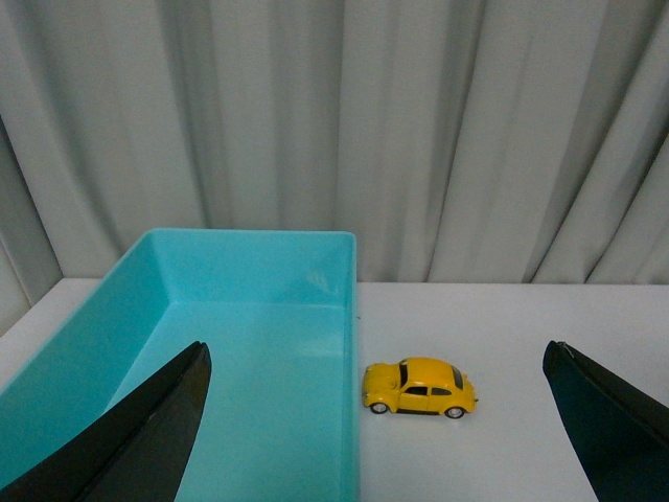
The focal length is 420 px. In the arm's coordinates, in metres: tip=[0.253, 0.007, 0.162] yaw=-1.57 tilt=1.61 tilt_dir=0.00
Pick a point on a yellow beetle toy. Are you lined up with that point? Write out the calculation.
Yellow beetle toy: at (420, 386)
Going straight down, the gripper lands: below the picture
Offset right in the picture ≈ 0.075 m
Offset up in the picture ≈ 0.200 m
Picture right, in the arm's axes = (cos(yaw), sin(yaw)) = (cos(-1.57), sin(-1.57)) = (0.001, -1.000)
Picture up, in the arm's axes = (-sin(yaw), cos(yaw)) = (1.000, 0.001)
Move = offset right × picture right + offset up × picture up = 0.075 × (0.001, -1.000) + 0.200 × (1.000, 0.001) = (0.200, -0.075) m
New position = tip + move = (0.253, 0.007) + (0.200, -0.075) = (0.453, -0.068) m
Length of the move = √(0.200² + (-0.075)²) = 0.214 m
Lined up (within 0.02 m)? 0.214 ≥ 0.02, so no
